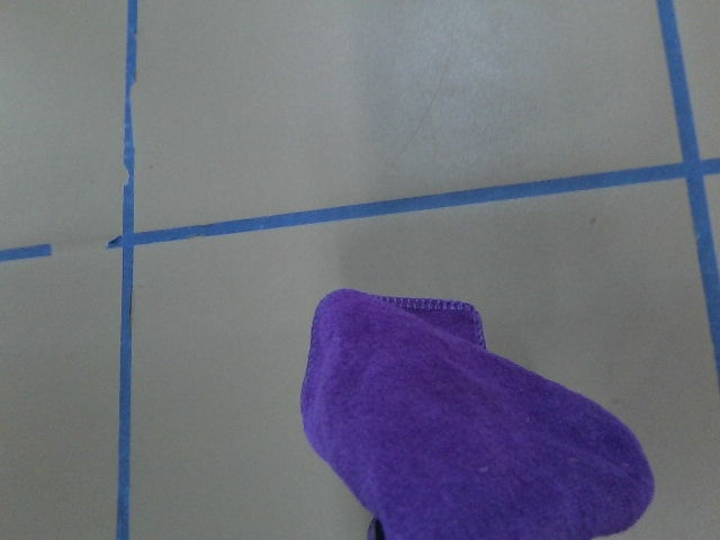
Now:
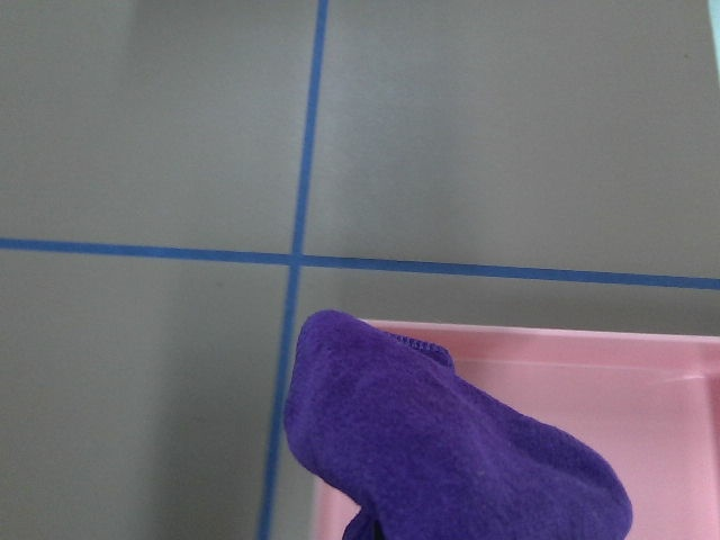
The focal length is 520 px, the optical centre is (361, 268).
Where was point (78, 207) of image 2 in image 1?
[380, 159]
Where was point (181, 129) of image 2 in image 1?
[484, 33]
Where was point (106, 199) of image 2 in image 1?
[412, 143]
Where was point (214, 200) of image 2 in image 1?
[554, 115]
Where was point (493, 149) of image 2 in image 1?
out of view
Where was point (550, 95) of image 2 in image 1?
out of view
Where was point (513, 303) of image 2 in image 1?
out of view
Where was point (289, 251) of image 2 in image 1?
[681, 163]
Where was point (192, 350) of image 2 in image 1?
[578, 314]
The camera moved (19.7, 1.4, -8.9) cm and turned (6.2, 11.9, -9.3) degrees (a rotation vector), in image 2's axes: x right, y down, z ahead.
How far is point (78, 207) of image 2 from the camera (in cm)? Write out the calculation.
Same point in image 1: (380, 159)
Lens distortion: small
With the camera's turn undone = (380, 159) rotated by (-6.2, -11.9, 9.3) degrees = (285, 211)
Shift in x = 285 - 78 = 207 px
Pixels from centre = 285 - 361 = -76 px
Depth = (focal length * move right - pixels from centre * move ahead) / shift = (520 * 19.7 - (-76) * (-8.9)) / 207 = (10244 - 676.4) / 207 = 9567.6 / 207 = 46.2 cm
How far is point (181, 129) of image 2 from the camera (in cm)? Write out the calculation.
Same point in image 1: (484, 33)
Lens distortion: small
With the camera's turn undone = (484, 33) rotated by (-6.2, -11.9, 9.3) degrees = (401, 117)
Shift in x = 401 - 181 = 220 px
Pixels from centre = 401 - 361 = 40 px
Depth = (focal length * move right - pixels from centre * move ahead) / shift = (520 * 19.7 - 40 * (-8.9)) / 220 = (10244 - (-356)) / 220 = 10600 / 220 = 48.2 cm
